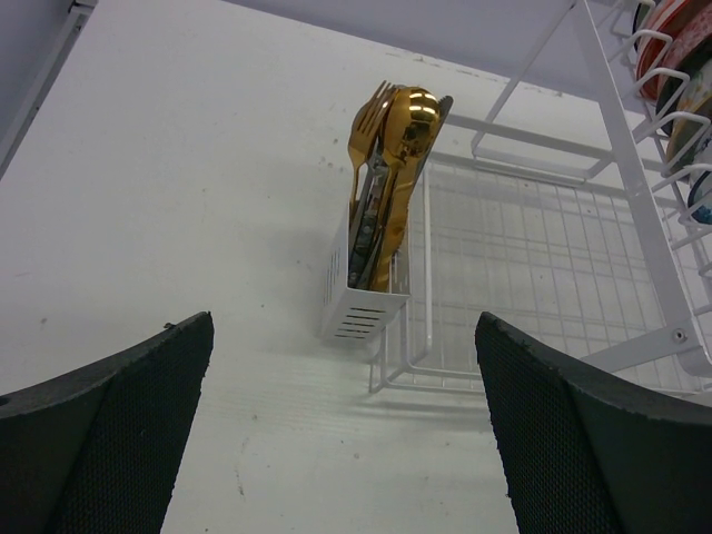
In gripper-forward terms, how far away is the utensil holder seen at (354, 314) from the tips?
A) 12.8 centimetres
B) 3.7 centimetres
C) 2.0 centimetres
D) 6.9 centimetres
A)
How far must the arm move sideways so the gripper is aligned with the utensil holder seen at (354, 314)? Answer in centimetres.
0.2 centimetres to the right
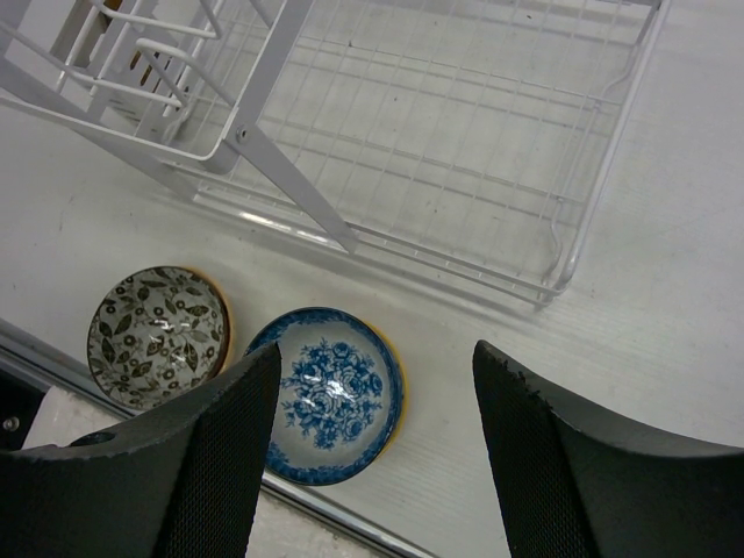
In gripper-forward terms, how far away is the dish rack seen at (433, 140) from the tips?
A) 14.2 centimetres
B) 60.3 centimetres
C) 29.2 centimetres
C)
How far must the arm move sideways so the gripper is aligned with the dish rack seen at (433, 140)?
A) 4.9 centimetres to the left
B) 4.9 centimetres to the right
B)
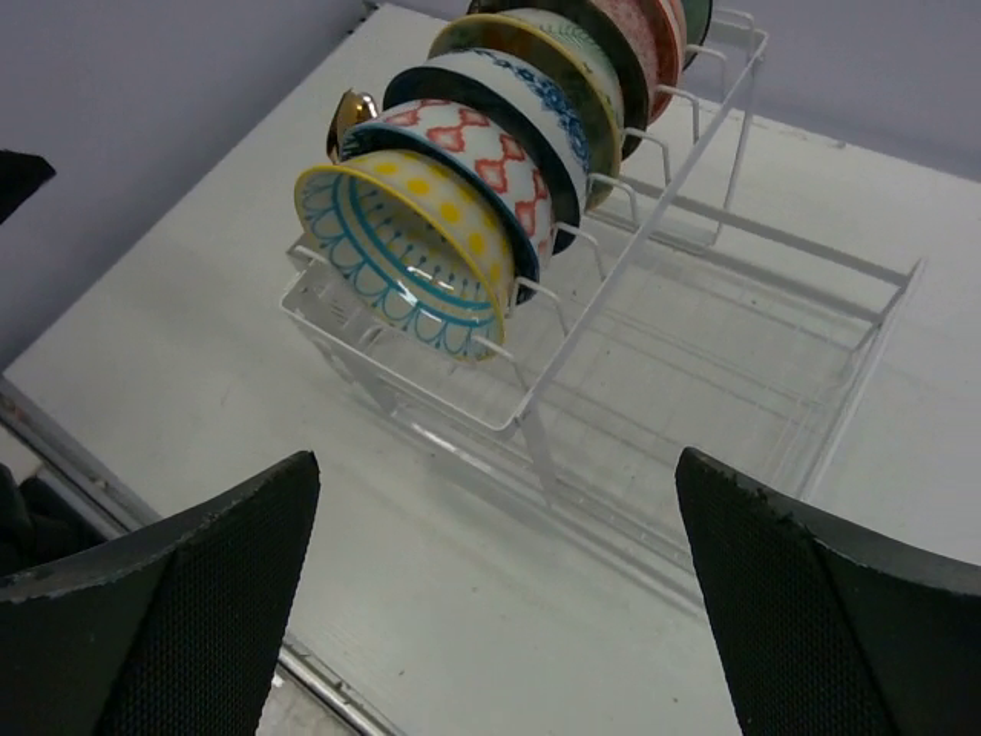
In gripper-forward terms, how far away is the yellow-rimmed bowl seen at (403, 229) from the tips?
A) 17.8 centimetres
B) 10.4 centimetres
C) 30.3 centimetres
A)
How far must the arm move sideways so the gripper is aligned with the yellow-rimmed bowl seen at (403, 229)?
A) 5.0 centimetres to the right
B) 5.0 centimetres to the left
B)
